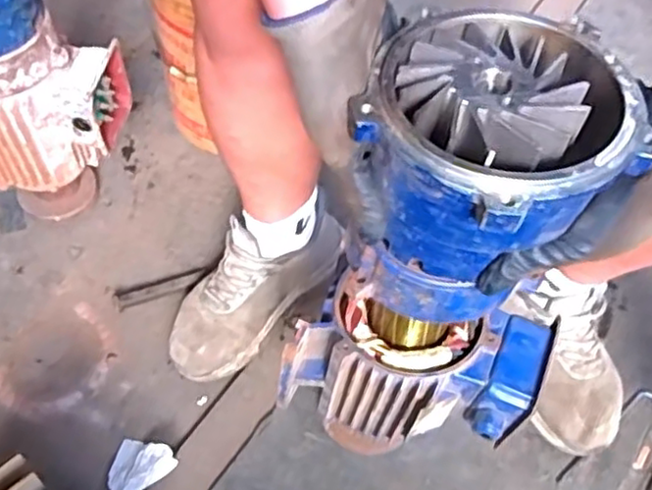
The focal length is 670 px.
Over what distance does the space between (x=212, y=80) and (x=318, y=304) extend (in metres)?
0.437

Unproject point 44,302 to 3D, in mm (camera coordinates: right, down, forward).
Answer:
(-408, 84, 935)

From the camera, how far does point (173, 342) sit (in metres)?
0.869

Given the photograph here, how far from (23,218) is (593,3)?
1134 millimetres

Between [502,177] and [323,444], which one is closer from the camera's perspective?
[502,177]

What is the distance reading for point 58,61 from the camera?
0.801 meters

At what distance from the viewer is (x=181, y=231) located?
101.8 centimetres

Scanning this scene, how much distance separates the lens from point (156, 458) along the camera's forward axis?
0.784 meters

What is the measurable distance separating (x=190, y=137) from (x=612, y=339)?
27.53 inches

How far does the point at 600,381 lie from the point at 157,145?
2.457 feet

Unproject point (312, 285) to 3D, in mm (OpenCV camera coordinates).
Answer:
(-22, 58, 932)

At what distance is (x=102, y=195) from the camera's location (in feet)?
3.425

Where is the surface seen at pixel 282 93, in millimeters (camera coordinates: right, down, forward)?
(-40, -125, 592)

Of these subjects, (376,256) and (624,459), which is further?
(624,459)

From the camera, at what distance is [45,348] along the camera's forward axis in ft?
2.932

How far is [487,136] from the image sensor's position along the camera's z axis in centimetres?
42.0

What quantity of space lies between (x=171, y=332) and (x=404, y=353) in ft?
1.367

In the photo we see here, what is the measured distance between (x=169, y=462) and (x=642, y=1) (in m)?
1.246

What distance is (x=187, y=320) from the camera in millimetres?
880

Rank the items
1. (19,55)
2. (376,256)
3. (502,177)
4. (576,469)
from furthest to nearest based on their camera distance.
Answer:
(576,469) → (19,55) → (376,256) → (502,177)

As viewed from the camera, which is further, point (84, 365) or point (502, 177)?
point (84, 365)

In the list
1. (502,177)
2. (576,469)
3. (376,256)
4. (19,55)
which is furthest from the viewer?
(576,469)

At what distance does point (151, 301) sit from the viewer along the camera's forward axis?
93.9cm
